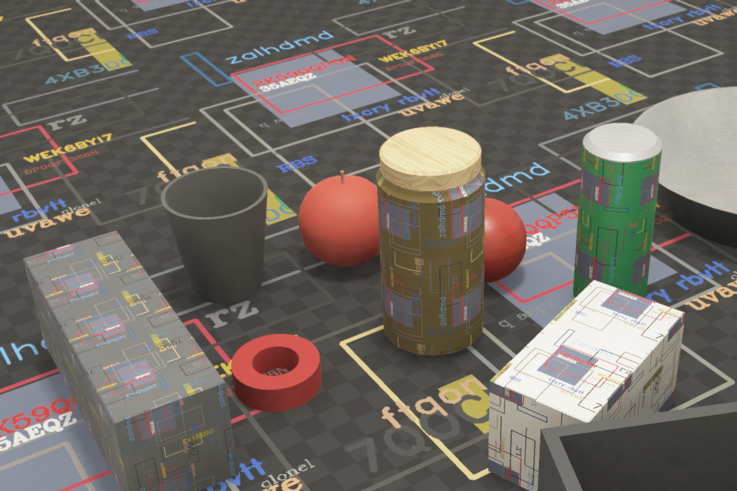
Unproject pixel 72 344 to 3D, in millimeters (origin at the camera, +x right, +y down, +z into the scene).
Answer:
(-182, 61, 686)

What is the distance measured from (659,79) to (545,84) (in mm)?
118

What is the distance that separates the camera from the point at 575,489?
22.20 inches

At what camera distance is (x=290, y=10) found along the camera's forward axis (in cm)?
136.5

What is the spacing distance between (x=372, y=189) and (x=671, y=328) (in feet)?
0.893

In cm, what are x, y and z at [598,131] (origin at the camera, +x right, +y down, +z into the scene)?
(15.8, -7.8, 76.6)

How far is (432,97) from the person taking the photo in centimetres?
113.6

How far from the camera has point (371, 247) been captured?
33.57 inches

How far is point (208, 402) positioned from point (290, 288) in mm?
220

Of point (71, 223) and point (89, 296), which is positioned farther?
point (71, 223)

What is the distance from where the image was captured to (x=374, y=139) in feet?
3.492

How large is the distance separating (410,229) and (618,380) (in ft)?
0.547

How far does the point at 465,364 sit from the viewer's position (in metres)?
0.771

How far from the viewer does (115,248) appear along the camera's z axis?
77.7 centimetres

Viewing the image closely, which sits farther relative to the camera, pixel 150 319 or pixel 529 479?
pixel 150 319

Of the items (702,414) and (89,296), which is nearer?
(702,414)

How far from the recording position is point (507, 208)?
834 millimetres
